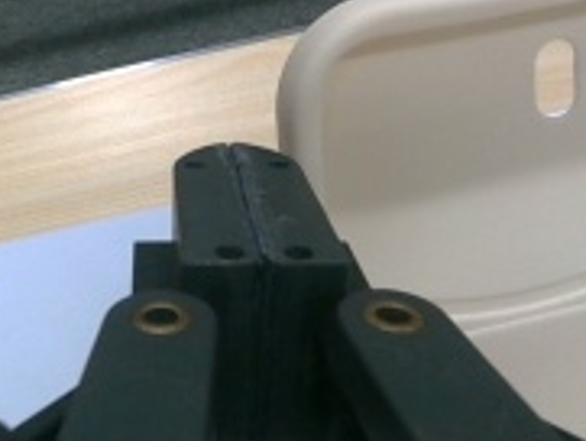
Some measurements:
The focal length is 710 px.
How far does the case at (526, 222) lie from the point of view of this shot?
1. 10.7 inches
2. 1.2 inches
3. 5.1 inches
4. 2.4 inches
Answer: 3. 5.1 inches
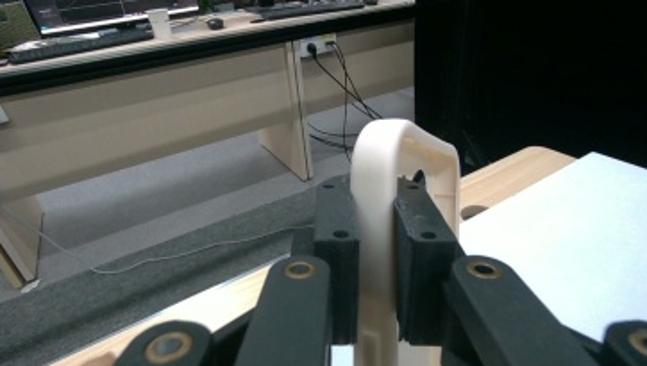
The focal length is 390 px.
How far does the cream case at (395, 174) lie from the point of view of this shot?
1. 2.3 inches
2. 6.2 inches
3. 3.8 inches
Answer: 3. 3.8 inches
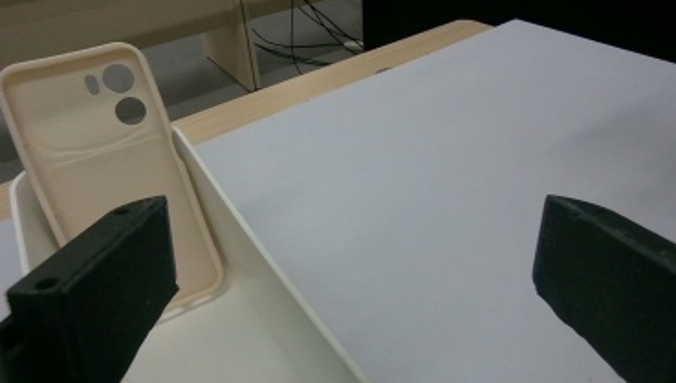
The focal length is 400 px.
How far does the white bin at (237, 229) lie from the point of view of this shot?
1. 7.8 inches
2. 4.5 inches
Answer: 1. 7.8 inches
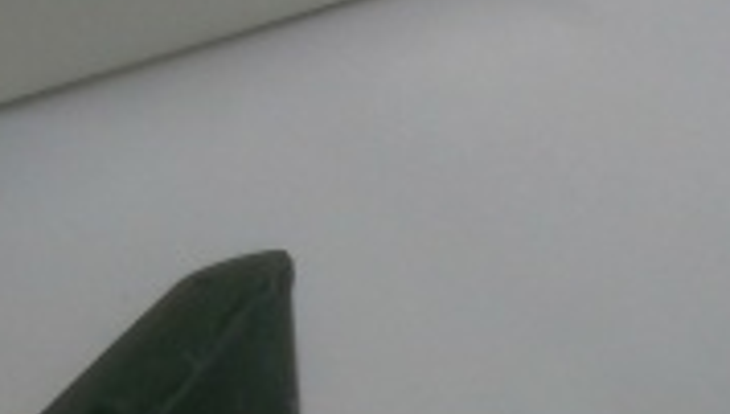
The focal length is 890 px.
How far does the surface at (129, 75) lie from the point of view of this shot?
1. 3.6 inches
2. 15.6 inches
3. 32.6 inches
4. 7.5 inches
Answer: 2. 15.6 inches
